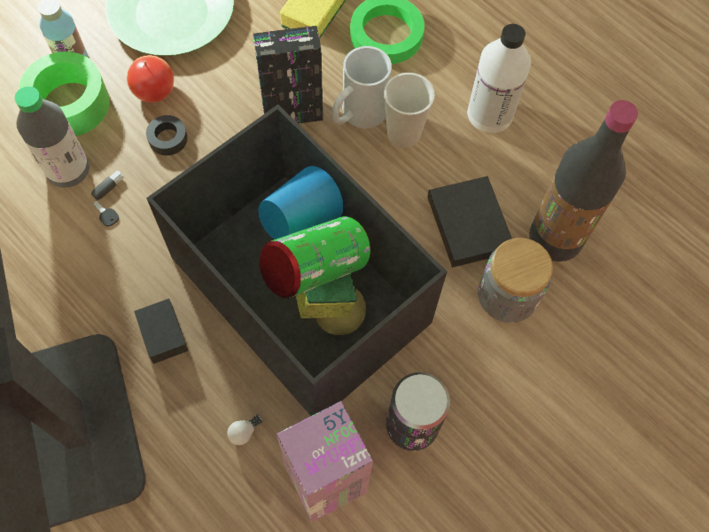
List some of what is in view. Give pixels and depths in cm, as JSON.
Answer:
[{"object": "bottle", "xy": [59, 28], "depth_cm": 120.1}, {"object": "box", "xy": [326, 460], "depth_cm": 85.0}]

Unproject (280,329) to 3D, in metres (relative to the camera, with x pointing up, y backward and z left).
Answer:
(-0.083, -1.111, 0.096)

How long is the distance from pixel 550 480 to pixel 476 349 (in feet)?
0.608

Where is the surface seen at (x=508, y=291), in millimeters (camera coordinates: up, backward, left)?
(-31, -1040, -188)

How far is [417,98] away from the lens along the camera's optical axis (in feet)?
3.925

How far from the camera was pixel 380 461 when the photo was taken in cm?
104.7

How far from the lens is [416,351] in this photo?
3.627 ft

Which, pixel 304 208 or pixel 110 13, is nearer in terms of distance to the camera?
pixel 304 208

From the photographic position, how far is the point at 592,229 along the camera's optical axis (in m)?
1.089

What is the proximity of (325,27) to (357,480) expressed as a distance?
0.716 meters

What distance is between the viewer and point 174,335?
1079mm

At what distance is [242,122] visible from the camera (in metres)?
1.242

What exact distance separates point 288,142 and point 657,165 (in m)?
0.536

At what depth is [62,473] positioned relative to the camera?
1.024 metres

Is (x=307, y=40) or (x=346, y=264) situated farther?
(x=307, y=40)

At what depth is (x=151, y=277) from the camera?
1.141 meters

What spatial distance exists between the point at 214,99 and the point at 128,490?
570mm

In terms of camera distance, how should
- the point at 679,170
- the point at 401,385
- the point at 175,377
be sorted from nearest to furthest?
the point at 401,385 → the point at 175,377 → the point at 679,170
